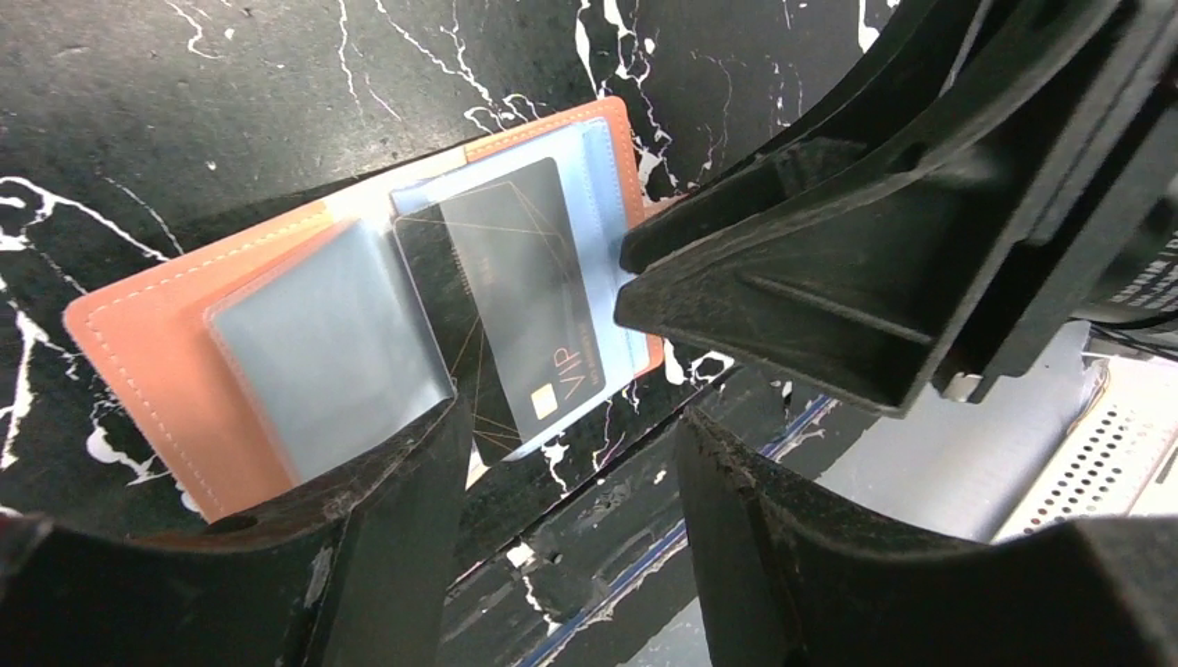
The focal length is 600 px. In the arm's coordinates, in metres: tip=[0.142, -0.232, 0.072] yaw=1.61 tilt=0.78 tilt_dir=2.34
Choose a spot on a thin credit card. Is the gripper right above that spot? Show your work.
Thin credit card: pixel (488, 249)
Where the gripper would land: (484, 352)
Offset right in the picture ≈ 0.003 m
Offset up in the picture ≈ 0.031 m
Picture right, in the arm's axes = (cos(yaw), sin(yaw)) = (cos(1.61), sin(1.61)) = (-0.039, 0.999)
Picture up, in the arm's axes = (-sin(yaw), cos(yaw)) = (-0.999, -0.039)
Move = offset right * picture right + offset up * picture up = 0.003 * (-0.039, 0.999) + 0.031 * (-0.999, -0.039) = (-0.031, 0.002) m
Target = tip + move = (0.142, -0.232) + (-0.031, 0.002) = (0.111, -0.230) m
Distance to move = sqrt((-0.031)^2 + 0.002^2) = 0.031 m
Lined up (within 0.02 m)? 0.031 >= 0.02, so no
